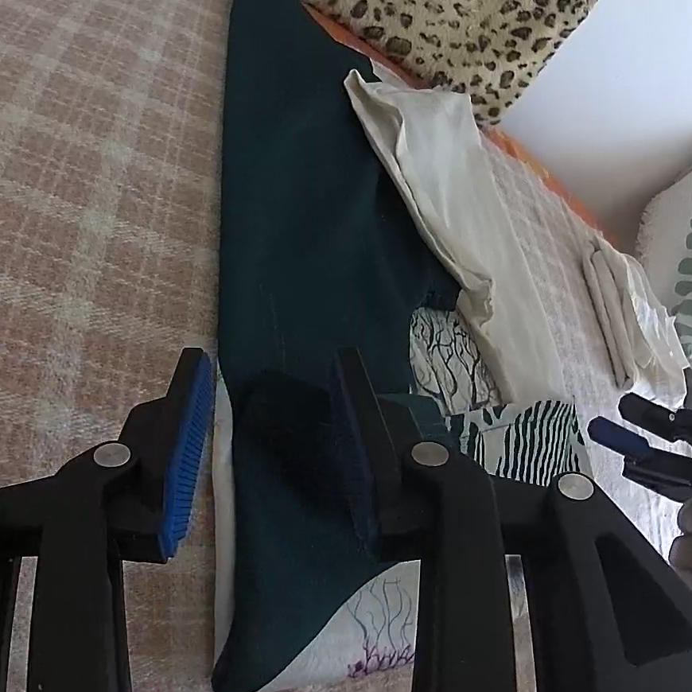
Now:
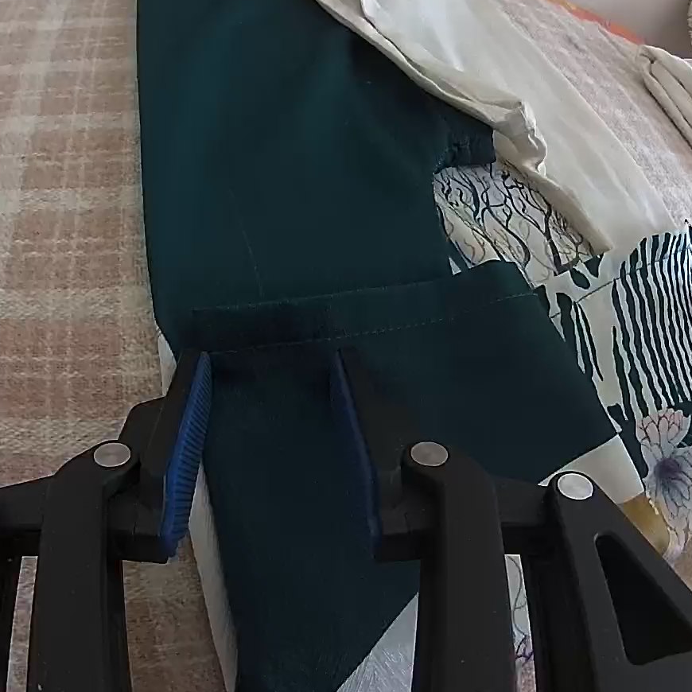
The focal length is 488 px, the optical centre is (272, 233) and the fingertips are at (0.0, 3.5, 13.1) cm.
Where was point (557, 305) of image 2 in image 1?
[469, 430]
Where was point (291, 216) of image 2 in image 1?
[316, 315]
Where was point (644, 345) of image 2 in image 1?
[518, 476]
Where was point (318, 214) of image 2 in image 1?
[334, 319]
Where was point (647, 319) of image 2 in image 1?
[526, 459]
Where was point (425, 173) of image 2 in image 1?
[407, 308]
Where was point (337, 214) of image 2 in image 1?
[346, 324]
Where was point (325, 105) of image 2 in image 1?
[354, 230]
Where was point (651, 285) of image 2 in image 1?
[536, 436]
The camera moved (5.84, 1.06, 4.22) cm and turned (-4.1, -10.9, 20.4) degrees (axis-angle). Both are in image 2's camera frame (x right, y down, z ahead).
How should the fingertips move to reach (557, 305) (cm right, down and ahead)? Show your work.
Same point in image 1: (469, 430)
Lens distortion: too large to triangulate
Depth by eye ~ 14.4 cm
Right of the camera ~ 9.7 cm
Down from the camera ~ 2.4 cm
Offset = (right, down, depth) - fingertips = (9.7, 2.4, 14.4) - (0.0, 3.5, 13.1) = (9.7, -1.1, 1.3) cm
Between the fingers? no
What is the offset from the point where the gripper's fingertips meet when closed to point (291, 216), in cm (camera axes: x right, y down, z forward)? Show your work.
Same point in image 1: (316, 315)
Lens distortion: small
Corrected for the turn = (316, 315) rotated by (4.1, 10.9, -20.4) degrees = (431, 245)
Parallax in x = 431 - 291 = 140 px
Pixels from centre = 431 - 272 = 159 px
Depth = (focal length * move right - pixels from centre * move ahead) / parallax = (488 * 5.84 - 159 * 4.22) / 140 = (2849.92 - 670.98) / 140 = 2178.94 / 140 = 15.6 cm
Right of the camera = (x - centre x) * depth / focal length = (291 - 272) * 15.6 / 488 = 0.6 cm
Down from the camera = (y - centre y) * depth / focal length = (216 - 233) * 15.6 / 488 = -0.5 cm
Offset = (right, down, depth) - fingertips = (0.6, -0.5, 15.6) - (0.0, 3.5, 13.1) = (0.6, -4.0, 2.5) cm
Between the fingers? no
